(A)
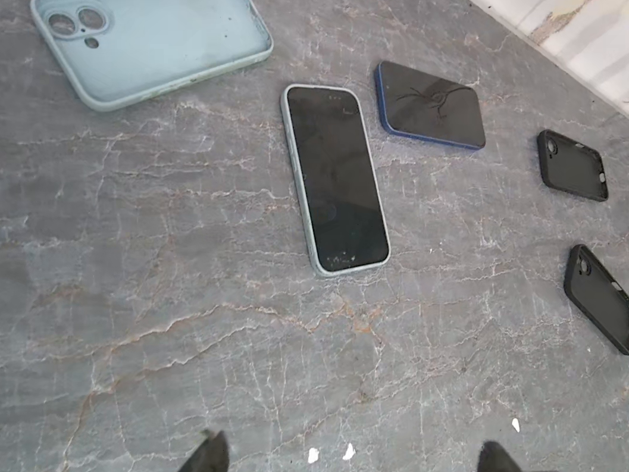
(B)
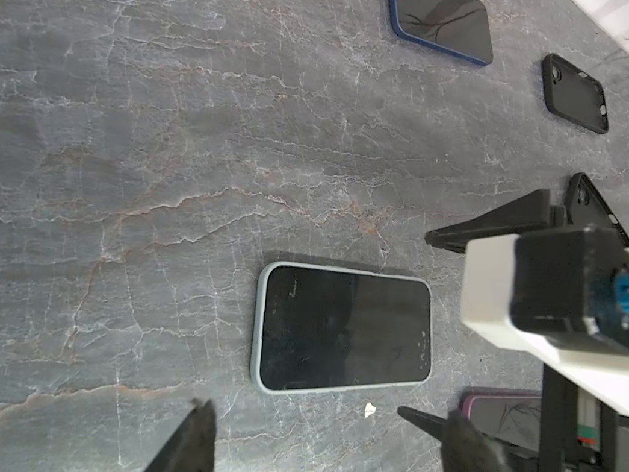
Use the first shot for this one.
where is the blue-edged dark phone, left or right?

Right

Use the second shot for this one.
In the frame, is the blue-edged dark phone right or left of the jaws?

Right

